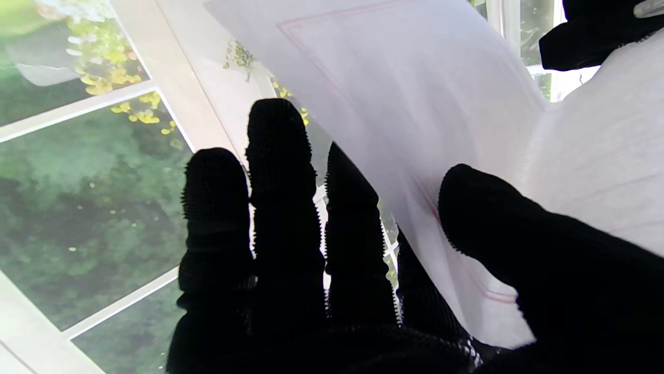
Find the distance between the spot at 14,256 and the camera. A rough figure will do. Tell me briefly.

Maybe 28 centimeters.

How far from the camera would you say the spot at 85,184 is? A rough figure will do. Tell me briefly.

Maybe 30 centimeters.

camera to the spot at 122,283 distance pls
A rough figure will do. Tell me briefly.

33 centimeters or so.

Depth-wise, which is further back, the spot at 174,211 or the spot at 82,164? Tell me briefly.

the spot at 174,211

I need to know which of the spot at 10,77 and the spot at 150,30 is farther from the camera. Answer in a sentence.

I think the spot at 150,30.

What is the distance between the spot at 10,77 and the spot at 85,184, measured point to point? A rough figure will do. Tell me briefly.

Straight line: 11 centimeters.

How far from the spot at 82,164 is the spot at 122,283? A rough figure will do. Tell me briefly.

roughly 14 centimeters

